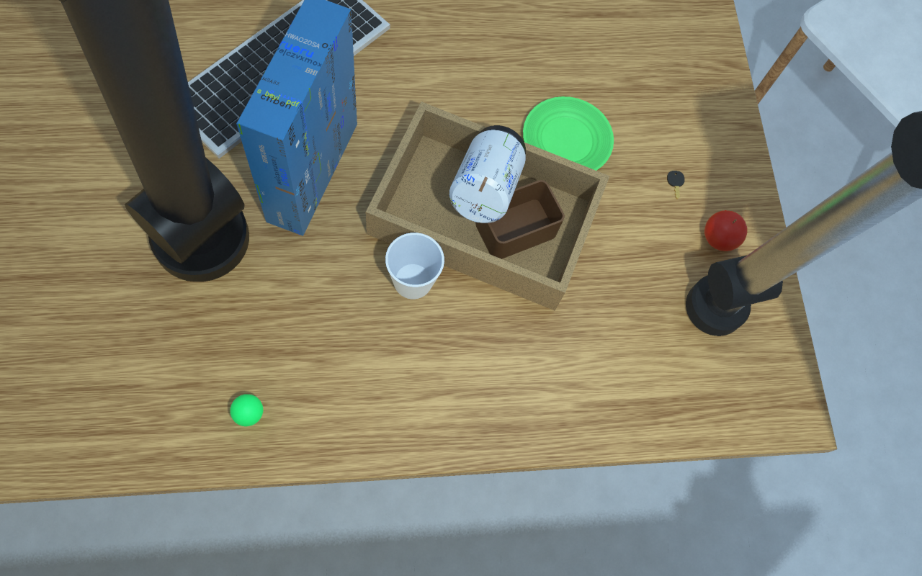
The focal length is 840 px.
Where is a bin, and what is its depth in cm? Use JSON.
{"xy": [524, 219], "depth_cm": 126.6}
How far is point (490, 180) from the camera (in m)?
1.113
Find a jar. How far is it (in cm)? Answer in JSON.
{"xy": [488, 174], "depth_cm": 111.6}
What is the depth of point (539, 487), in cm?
189.9
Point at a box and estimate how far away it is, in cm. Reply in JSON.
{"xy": [302, 114], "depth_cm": 101.5}
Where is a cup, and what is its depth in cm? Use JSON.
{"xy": [414, 264], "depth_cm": 122.6}
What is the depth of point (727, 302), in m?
1.124
